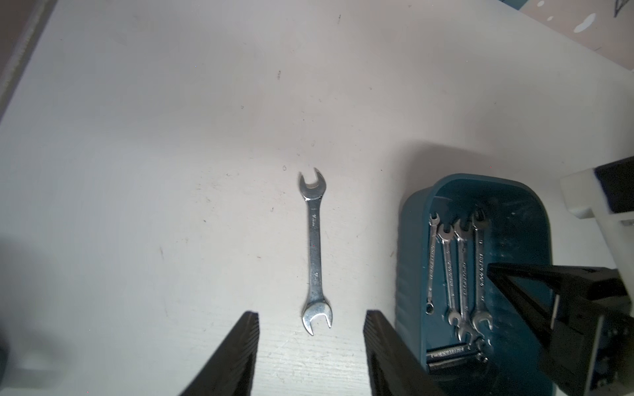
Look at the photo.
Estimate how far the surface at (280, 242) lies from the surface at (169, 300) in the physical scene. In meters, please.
0.124

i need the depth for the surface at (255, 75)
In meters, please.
0.272

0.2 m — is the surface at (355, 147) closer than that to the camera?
no

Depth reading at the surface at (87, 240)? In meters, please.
0.220

